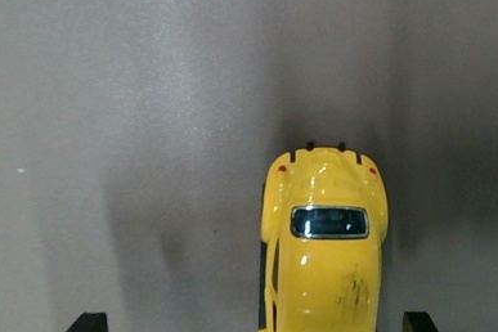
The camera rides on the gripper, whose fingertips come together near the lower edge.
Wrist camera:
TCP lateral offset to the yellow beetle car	Right by 2.3cm
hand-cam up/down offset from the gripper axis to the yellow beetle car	Up by 4.0cm
